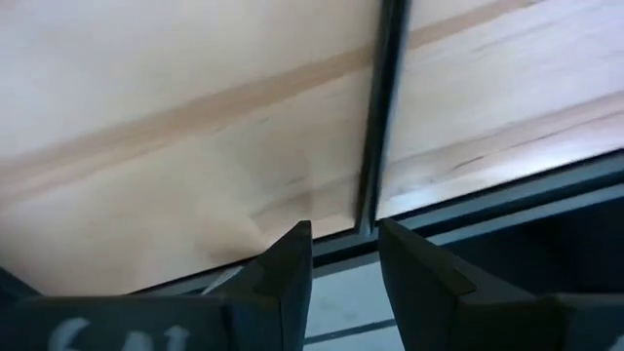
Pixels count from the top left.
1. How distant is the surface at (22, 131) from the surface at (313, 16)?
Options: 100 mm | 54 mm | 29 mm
100 mm
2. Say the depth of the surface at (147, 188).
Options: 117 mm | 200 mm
117 mm
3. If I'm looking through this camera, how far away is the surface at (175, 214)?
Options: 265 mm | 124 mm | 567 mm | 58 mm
124 mm
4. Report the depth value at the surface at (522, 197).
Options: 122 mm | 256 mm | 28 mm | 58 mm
122 mm
